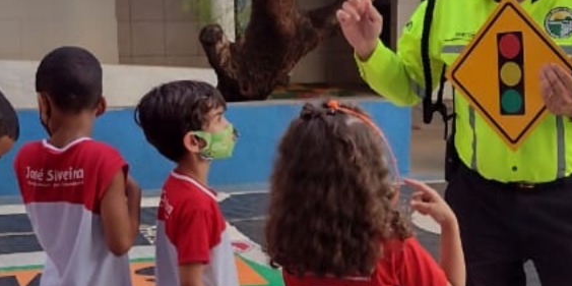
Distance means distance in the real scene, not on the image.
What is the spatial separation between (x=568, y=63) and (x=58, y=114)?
135cm

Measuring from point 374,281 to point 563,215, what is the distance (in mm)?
668

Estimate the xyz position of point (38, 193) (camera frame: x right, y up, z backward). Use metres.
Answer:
(-0.66, -0.14, -2.84)

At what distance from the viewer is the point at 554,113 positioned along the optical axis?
270 cm

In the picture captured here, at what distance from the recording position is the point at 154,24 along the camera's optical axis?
11674 millimetres

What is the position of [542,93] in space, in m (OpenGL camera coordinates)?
(0.66, 0.13, -2.69)

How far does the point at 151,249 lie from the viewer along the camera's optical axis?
599 cm

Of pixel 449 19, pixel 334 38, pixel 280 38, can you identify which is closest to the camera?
pixel 449 19

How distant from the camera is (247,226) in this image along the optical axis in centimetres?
655

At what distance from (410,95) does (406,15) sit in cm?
897

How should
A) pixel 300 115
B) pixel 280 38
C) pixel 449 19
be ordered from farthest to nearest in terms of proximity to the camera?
pixel 280 38 > pixel 449 19 > pixel 300 115

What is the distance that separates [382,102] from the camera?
8094mm

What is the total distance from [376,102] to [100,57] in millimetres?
3826

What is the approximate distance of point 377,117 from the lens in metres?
8.04

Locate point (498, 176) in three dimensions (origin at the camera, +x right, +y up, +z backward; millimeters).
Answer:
(580, -92, -2865)

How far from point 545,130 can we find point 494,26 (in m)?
0.31

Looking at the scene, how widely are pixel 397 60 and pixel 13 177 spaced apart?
4694mm

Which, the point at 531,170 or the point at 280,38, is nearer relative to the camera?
the point at 531,170

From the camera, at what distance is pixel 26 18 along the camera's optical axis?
34.6 ft

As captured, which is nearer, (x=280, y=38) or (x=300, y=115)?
(x=300, y=115)

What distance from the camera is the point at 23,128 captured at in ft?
24.3

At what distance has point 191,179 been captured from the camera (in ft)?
8.98
